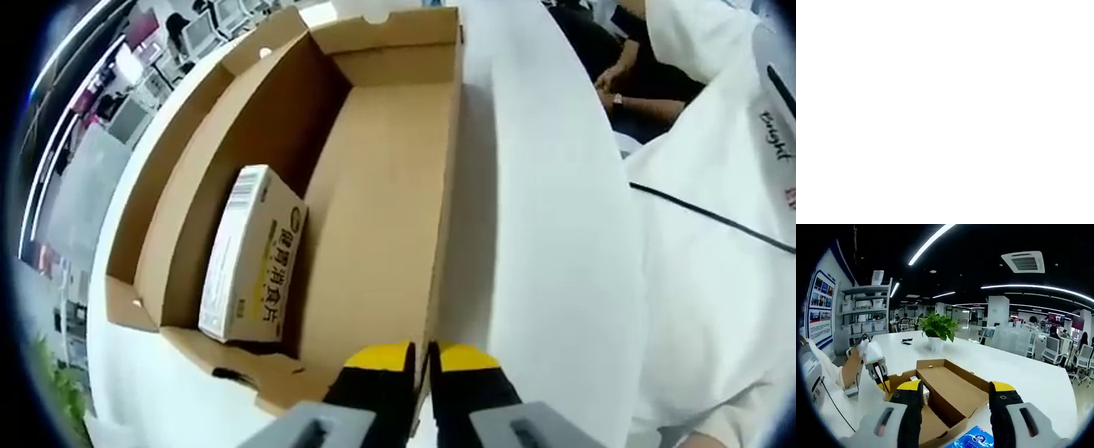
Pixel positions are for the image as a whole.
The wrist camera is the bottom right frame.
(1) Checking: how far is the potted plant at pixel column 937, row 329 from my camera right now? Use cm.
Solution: About 82 centimeters.
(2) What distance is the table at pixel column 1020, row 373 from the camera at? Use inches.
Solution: About 18 inches.
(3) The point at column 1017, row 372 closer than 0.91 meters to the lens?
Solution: Yes.
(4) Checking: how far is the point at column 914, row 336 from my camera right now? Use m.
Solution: About 1.45 meters.
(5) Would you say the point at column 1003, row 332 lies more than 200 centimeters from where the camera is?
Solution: No.
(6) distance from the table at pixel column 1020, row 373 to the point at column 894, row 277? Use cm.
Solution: About 440 centimeters.
